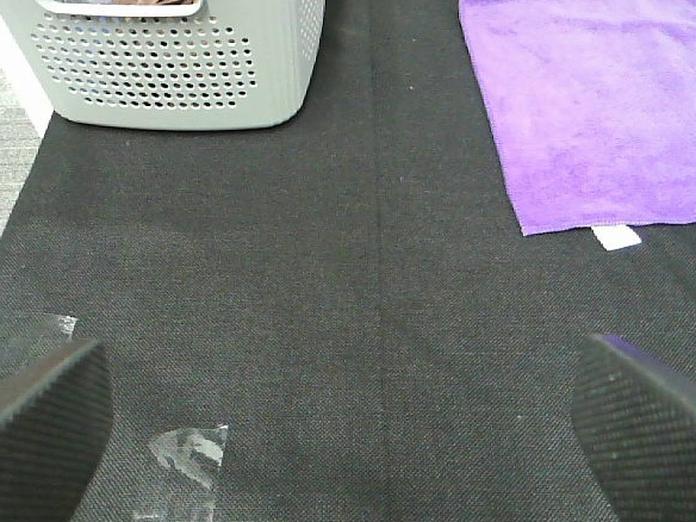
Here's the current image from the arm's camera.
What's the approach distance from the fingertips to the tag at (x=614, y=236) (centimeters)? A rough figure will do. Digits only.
26

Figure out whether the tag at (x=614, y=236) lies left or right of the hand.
right

